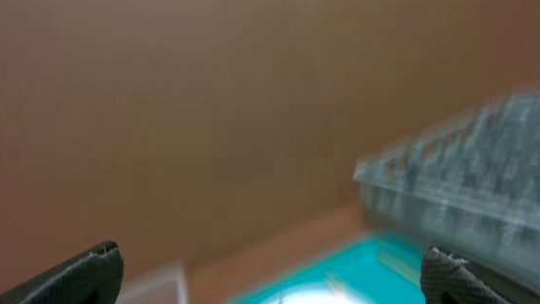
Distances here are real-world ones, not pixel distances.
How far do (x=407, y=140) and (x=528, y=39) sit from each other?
16.24 inches

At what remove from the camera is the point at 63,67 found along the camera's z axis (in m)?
0.54

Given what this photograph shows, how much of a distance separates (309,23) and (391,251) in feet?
1.46

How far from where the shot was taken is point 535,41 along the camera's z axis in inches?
29.98

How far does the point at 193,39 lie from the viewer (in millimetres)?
573

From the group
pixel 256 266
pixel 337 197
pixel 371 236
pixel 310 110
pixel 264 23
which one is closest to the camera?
pixel 371 236

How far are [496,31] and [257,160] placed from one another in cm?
64.9

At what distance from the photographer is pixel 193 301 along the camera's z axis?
51.6 centimetres

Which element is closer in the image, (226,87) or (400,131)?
(226,87)

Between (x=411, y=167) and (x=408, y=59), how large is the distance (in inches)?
9.75

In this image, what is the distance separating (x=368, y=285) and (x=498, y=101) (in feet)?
2.08

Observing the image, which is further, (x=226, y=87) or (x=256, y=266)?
(x=226, y=87)

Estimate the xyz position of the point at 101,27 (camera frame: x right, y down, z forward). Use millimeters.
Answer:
(-291, -215, 538)

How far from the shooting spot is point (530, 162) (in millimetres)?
523

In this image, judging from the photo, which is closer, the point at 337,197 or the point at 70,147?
the point at 70,147

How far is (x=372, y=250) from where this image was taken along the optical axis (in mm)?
489

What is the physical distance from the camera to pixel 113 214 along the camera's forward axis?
0.59 m

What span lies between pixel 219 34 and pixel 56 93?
0.30m

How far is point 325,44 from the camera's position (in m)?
0.63

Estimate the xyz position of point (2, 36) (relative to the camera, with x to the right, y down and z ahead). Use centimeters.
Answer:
(-43.8, -19.0, 51.1)

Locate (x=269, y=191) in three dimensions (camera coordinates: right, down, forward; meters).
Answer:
(-0.001, 0.082, 0.652)

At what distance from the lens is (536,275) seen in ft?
1.01

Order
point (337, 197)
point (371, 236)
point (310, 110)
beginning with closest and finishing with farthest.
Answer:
point (371, 236)
point (310, 110)
point (337, 197)
